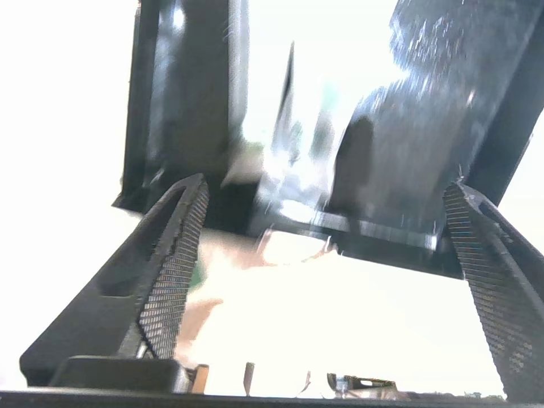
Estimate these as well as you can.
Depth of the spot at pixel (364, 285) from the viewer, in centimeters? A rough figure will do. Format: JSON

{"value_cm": 26}

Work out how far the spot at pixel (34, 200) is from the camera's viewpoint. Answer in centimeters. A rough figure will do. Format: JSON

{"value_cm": 25}

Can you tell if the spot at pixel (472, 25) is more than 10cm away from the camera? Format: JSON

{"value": true}

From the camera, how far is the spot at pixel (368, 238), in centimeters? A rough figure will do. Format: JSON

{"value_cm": 24}

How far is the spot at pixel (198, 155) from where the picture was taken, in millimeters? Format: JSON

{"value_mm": 228}

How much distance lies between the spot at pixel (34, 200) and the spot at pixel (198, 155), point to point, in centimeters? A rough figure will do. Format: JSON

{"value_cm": 11}

